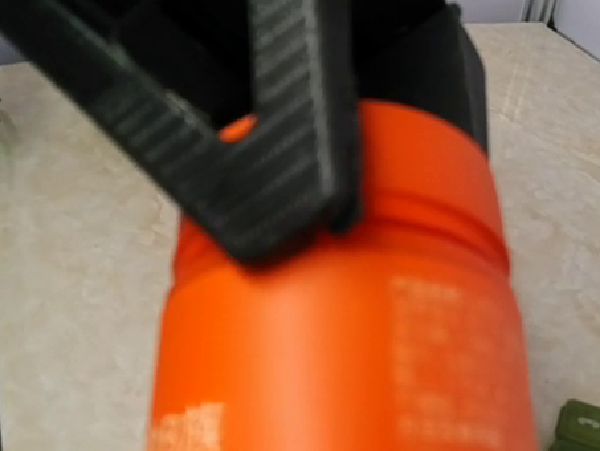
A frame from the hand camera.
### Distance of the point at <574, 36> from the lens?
Around 898 millimeters

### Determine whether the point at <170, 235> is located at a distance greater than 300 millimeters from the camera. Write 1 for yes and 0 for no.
1

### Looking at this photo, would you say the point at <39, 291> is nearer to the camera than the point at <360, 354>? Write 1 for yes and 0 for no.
0

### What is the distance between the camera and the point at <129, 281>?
Around 437 millimeters

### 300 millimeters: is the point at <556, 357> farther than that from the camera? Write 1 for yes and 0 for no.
1

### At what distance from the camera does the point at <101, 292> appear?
Around 428 millimeters

